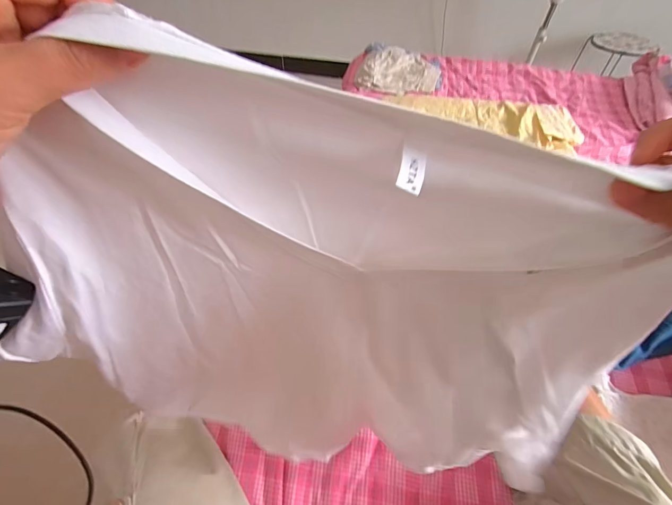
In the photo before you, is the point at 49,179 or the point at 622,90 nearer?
the point at 49,179

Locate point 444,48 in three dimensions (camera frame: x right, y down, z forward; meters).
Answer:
(0.637, -1.203, 2.093)

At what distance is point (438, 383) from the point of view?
31.2 centimetres

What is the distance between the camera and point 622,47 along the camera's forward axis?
1.72 metres

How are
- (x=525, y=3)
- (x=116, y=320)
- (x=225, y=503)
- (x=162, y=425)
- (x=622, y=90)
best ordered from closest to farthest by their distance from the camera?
(x=116, y=320) < (x=225, y=503) < (x=162, y=425) < (x=622, y=90) < (x=525, y=3)

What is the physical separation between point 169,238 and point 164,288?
0.04 metres

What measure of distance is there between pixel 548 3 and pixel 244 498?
2.21 metres

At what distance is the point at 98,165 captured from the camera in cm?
17.2

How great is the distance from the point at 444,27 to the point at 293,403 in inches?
90.11

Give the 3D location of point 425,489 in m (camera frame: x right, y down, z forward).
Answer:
(0.136, 0.361, 0.540)

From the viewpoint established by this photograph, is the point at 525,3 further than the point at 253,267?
Yes

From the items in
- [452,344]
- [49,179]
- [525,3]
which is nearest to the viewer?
[49,179]

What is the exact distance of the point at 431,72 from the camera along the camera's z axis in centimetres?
131.5

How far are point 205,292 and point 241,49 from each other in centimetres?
277.5

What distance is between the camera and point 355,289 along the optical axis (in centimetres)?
23.7

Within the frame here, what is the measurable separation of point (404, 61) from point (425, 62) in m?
0.09

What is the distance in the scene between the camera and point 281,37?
2487 millimetres

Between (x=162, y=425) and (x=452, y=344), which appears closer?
(x=452, y=344)

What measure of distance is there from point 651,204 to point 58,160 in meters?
0.29

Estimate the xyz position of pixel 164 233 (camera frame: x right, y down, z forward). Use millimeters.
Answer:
(-96, -11, 199)

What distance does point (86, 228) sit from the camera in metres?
0.20

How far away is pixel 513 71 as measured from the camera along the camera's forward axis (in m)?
1.34

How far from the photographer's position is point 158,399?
31.2cm
